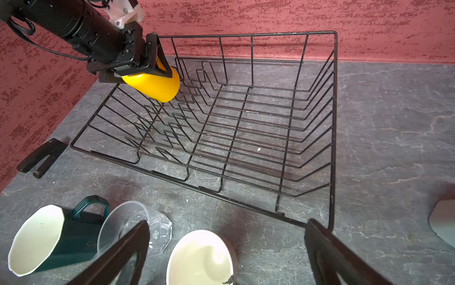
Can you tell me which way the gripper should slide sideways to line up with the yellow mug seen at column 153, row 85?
Left
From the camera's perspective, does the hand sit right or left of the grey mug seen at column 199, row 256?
Right
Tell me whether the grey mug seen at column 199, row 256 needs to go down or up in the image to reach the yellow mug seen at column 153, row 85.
Up
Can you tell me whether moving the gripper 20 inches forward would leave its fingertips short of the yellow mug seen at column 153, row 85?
No
